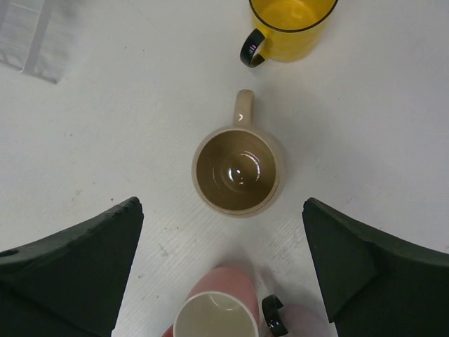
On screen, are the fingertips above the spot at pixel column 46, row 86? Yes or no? No.
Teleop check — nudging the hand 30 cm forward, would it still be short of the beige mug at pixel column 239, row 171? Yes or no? No.
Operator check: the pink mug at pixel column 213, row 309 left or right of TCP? Relative to my fingers, the pink mug at pixel column 213, row 309 is on my left.
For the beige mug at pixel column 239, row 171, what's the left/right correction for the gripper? The arm's lateral step to align the jaws with the beige mug at pixel column 239, row 171 is 1.9 cm right.
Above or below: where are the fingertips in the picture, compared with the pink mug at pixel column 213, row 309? The fingertips appear above the pink mug at pixel column 213, row 309 in the picture.
